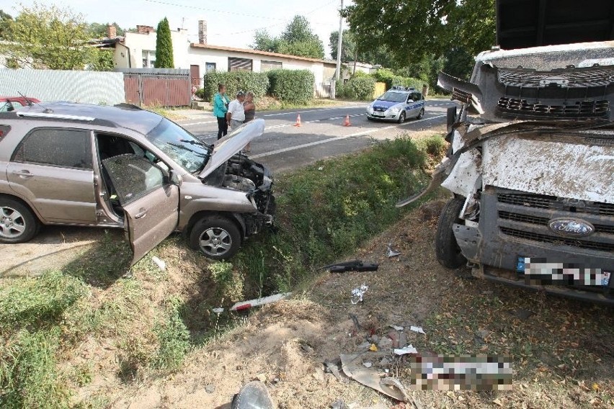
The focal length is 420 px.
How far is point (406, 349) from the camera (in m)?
3.626
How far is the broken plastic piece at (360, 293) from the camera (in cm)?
466.8
